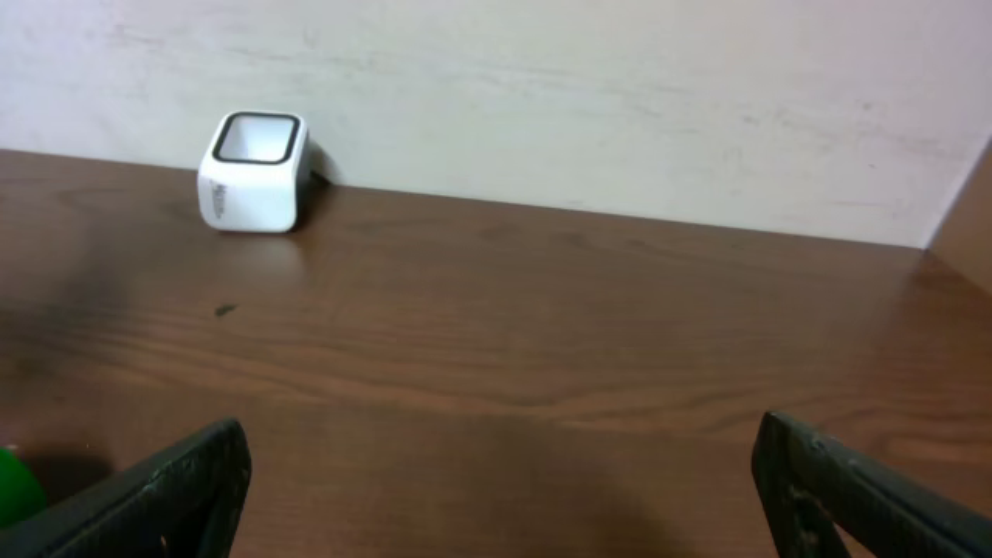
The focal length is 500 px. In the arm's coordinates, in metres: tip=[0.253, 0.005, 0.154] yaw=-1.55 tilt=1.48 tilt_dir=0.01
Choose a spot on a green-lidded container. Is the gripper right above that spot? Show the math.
Green-lidded container: at (28, 495)
Where the gripper would land: below the image
Offset right in the image ~ -0.189 m
Offset up in the image ~ 0.073 m
Image right, in the arm's axes = (cos(yaw), sin(yaw)) = (cos(-1.55), sin(-1.55)) = (0.021, -1.000)
Image up, in the arm's axes = (-sin(yaw), cos(yaw)) = (1.000, 0.021)
Move = offset right * image right + offset up * image up = -0.189 * (0.021, -1.000) + 0.073 * (1.000, 0.021) = (0.069, 0.191) m
New position = tip + move = (0.253, 0.005) + (0.069, 0.191) = (0.322, 0.196) m
Distance to move = sqrt(0.069**2 + 0.191**2) = 0.203 m
Lined up (within 0.02 m)? 0.203 >= 0.02, so no
